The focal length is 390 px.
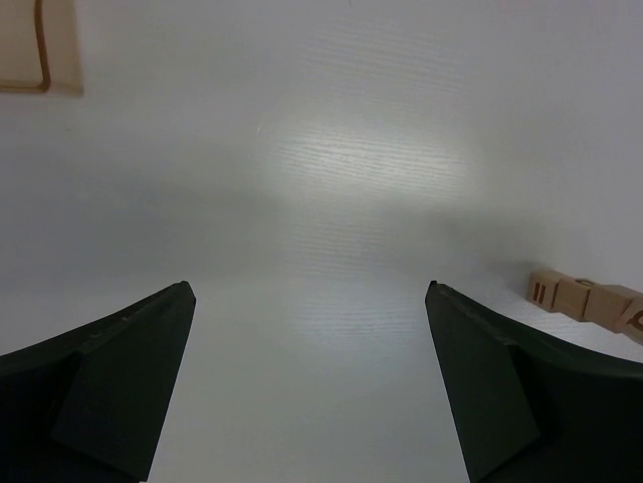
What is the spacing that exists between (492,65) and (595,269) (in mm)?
230

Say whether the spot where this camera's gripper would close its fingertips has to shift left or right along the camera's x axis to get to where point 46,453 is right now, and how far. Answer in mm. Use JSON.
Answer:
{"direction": "left", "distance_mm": 45}

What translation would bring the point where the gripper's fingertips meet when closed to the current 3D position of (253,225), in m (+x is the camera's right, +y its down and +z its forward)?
(-0.047, -0.031, 0.148)

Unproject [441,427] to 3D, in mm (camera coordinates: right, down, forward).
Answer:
(117, 185, 392)

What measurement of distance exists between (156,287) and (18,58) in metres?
0.165

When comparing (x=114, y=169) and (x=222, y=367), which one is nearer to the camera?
(x=114, y=169)

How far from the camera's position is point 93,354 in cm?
8.5

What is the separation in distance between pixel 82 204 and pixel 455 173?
282 millimetres

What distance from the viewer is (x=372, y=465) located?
1.255 ft

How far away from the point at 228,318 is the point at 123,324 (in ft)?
0.704

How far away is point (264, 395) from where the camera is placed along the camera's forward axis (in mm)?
335

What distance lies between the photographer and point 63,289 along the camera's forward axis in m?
0.275

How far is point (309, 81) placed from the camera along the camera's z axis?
28.1 centimetres

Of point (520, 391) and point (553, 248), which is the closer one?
point (520, 391)

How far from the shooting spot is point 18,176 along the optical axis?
252 millimetres

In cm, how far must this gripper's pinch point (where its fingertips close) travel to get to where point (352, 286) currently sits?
18.3

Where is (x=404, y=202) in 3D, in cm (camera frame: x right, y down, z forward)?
(6.5, -3.2, 32.2)

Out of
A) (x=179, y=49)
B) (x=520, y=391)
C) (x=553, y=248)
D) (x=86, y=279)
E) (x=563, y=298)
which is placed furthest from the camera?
(x=553, y=248)

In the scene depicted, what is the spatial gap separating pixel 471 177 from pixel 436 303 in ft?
0.742

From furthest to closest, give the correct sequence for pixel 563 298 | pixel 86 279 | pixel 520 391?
pixel 563 298 > pixel 86 279 > pixel 520 391

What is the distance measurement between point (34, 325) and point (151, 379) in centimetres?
22.6

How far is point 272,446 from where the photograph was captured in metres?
0.349

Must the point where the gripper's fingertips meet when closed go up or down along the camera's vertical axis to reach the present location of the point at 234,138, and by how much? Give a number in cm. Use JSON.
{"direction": "up", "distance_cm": 9.2}

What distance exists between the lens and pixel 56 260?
0.269 metres

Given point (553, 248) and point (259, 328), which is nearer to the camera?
point (259, 328)

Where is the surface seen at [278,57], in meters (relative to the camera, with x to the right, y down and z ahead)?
(-0.032, -0.128, 0.272)

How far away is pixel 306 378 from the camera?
34.1cm
